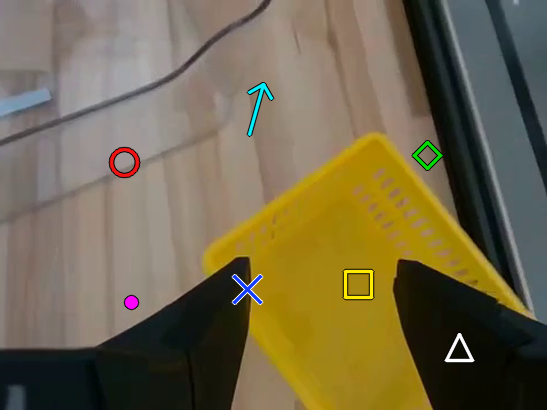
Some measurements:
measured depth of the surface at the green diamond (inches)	10.3
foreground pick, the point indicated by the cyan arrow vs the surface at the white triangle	surface at the white triangle
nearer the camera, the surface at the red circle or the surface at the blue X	surface at the blue X
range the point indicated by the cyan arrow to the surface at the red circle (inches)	4.1
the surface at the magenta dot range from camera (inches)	8.3
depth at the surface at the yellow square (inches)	8.9
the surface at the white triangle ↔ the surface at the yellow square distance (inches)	6.2
